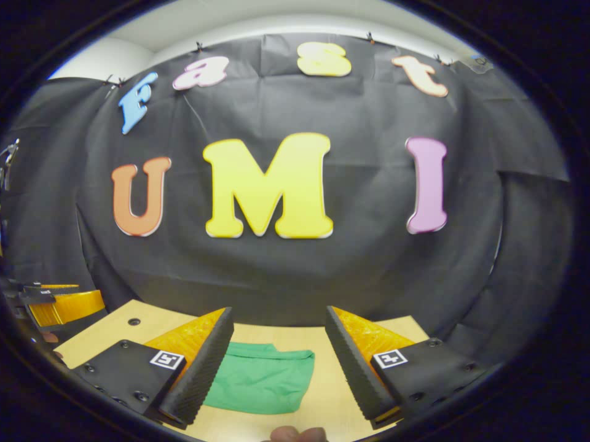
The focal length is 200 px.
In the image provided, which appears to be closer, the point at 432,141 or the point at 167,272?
the point at 432,141

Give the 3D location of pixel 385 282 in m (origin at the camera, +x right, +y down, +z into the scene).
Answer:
(0.278, 0.208, 0.525)

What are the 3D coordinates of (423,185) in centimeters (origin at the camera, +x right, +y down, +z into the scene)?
(37.0, -11.8, 46.8)

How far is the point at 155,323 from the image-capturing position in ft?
1.50

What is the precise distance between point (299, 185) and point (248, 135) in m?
0.22

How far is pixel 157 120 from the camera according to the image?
0.48 m

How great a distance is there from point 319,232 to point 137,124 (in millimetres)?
805

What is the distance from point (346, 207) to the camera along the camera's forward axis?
1.630ft

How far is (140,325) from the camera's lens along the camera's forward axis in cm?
42.0

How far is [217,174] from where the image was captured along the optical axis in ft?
1.65

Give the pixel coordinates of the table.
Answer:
(325,393)

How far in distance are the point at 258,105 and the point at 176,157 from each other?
31.1 centimetres

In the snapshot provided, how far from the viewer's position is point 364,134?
48.3 centimetres

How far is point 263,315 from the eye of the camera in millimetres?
555

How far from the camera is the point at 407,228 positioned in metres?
0.49

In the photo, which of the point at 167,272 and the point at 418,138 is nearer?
the point at 418,138

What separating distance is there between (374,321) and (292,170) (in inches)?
24.25
